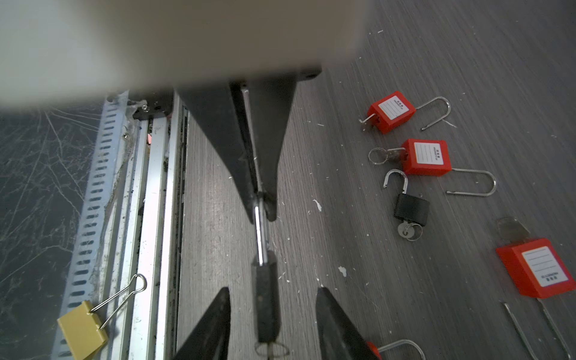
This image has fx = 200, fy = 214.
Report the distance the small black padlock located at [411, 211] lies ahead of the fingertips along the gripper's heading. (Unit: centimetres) 13.0
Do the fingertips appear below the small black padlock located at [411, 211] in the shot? yes
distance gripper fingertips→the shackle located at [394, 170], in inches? 9.3
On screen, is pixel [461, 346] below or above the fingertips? below
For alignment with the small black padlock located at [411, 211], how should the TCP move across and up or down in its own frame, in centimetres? 16.0 right, 4.7 down
